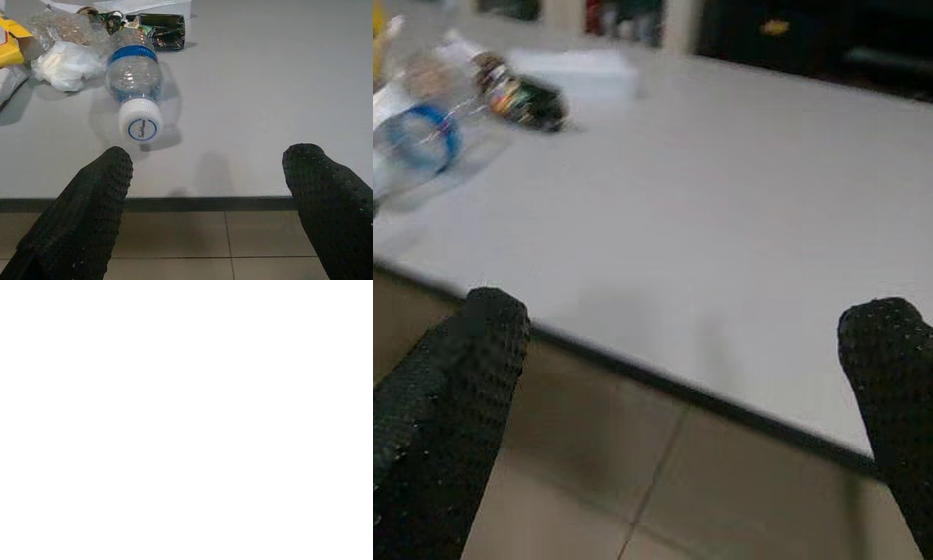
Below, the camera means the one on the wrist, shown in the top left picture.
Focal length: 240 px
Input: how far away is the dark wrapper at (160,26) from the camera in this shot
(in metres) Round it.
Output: 0.31
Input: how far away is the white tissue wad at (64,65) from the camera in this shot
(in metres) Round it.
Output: 0.24
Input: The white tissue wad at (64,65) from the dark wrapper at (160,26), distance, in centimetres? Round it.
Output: 14
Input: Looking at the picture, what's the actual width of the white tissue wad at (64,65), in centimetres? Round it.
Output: 6
